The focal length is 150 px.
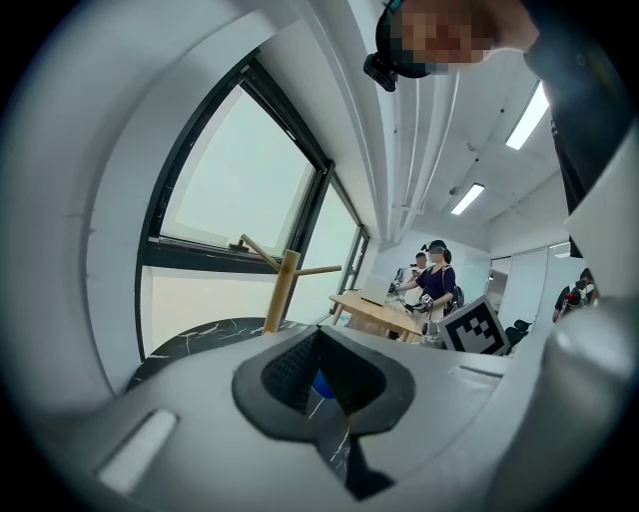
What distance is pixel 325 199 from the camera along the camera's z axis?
1379 mm

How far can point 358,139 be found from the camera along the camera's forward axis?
815 millimetres

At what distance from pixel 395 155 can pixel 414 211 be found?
0.99m

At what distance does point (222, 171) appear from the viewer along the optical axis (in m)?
0.55

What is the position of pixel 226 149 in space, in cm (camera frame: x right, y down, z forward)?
(-40.7, -44.6, 52.4)

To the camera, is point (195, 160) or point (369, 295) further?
point (369, 295)

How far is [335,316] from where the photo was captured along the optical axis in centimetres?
126.0

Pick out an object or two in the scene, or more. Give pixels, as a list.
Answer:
- light wooden desk [384, 310]
- person [437, 284]

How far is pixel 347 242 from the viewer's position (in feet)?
7.89

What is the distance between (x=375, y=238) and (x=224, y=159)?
3462mm

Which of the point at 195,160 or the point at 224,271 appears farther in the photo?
the point at 224,271

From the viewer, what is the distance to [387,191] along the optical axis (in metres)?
1.66

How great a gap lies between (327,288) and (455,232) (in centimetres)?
409.8

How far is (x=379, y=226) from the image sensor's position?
102.72 inches

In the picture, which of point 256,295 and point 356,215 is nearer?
point 256,295

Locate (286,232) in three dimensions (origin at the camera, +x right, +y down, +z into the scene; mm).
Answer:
(-237, -135, 1056)

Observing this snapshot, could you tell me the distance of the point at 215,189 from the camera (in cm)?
55.5

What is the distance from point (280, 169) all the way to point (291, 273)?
2.753 feet
